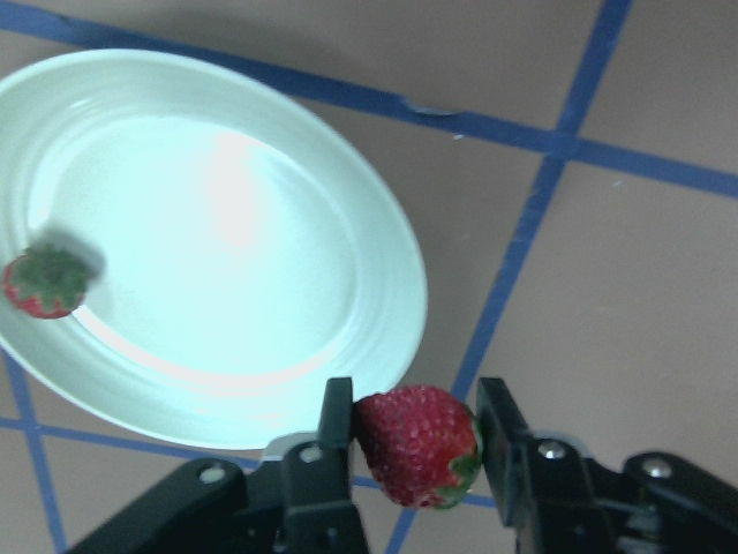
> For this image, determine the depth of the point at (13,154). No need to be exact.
8 inches
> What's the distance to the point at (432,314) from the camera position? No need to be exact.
10 inches
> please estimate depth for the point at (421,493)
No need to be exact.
5 inches
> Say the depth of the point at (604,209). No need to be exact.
9 inches
